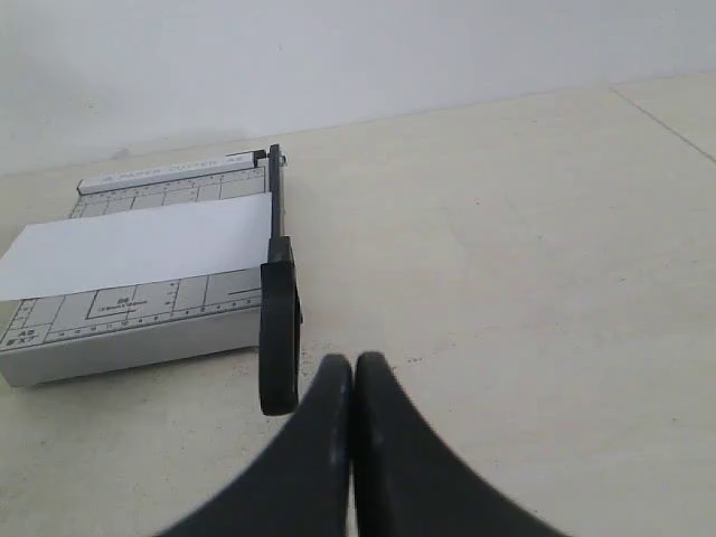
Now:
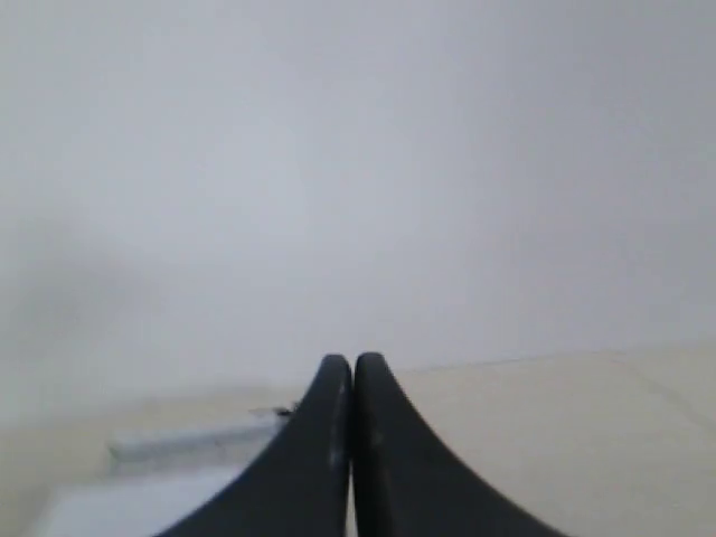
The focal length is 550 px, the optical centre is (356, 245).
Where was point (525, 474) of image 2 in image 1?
[503, 205]
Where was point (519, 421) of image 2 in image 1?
[501, 158]
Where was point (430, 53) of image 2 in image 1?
out of view
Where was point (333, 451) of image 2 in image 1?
on the gripper
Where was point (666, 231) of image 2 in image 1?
out of view
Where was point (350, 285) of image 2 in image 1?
[321, 18]
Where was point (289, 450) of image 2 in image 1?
on the gripper
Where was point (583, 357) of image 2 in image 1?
[573, 95]
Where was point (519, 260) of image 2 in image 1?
out of view
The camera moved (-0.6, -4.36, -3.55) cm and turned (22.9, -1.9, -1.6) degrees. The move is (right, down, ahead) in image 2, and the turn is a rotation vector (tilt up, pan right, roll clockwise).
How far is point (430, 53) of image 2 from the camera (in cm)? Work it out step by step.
In image 1: out of view, so can't triangulate
Depth by eye: about 59.9 cm
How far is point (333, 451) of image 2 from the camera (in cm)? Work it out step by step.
In image 1: it moves with the camera, so can't triangulate
Depth by eye: about 8.0 cm
